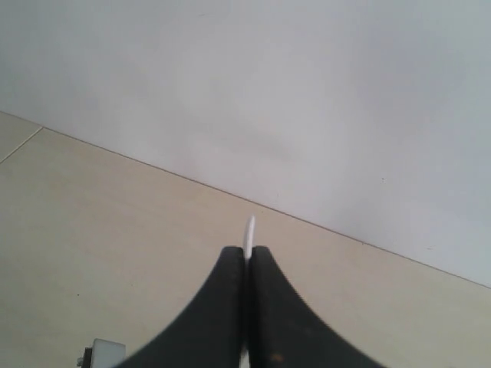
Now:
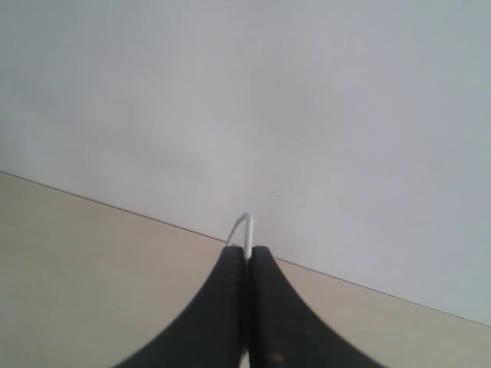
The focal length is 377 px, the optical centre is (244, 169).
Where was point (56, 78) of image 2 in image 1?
[153, 55]
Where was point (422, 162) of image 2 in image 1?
out of view
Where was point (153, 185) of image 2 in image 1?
[244, 164]
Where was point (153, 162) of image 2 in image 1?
[244, 140]
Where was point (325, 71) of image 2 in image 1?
[460, 32]
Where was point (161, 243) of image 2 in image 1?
[250, 223]
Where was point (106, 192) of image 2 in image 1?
[197, 170]
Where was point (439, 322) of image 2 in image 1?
out of view
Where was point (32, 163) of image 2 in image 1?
[130, 140]
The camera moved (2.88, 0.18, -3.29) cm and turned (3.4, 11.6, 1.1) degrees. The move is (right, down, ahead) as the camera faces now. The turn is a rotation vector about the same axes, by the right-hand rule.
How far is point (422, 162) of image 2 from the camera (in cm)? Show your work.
Same point in image 1: out of view, so can't triangulate
Depth ≈ 44.3 cm
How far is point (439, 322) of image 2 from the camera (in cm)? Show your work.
Same point in image 1: out of view, so can't triangulate
Depth ≈ 63.2 cm
